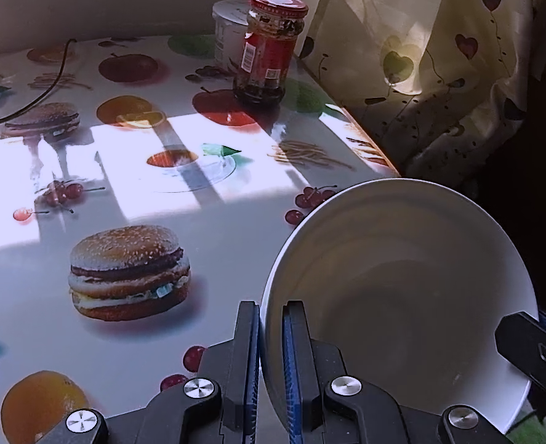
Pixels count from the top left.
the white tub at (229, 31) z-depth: 0.44 m
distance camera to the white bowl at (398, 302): 0.16 m
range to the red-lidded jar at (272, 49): 0.39 m
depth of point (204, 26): 0.57 m
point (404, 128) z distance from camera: 0.58 m
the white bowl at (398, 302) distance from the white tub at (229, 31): 0.41 m
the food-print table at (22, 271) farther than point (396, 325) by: 0.08 m
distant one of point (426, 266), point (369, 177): point (369, 177)
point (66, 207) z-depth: 0.29 m
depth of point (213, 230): 0.31 m
